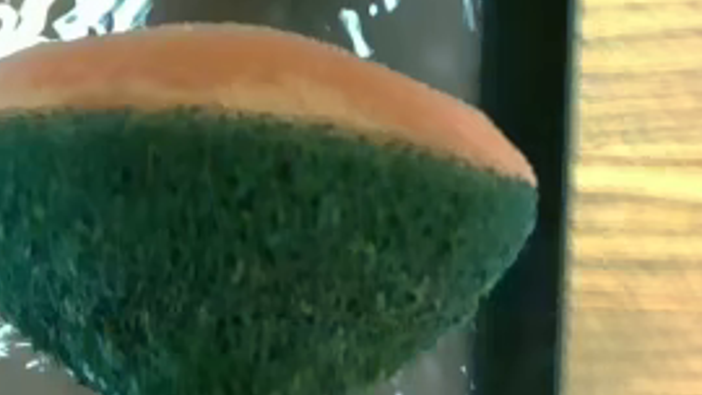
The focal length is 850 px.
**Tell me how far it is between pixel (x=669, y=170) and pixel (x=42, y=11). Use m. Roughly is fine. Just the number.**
0.17

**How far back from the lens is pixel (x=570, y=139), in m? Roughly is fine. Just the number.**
0.19

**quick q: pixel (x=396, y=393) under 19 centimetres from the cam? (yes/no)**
no

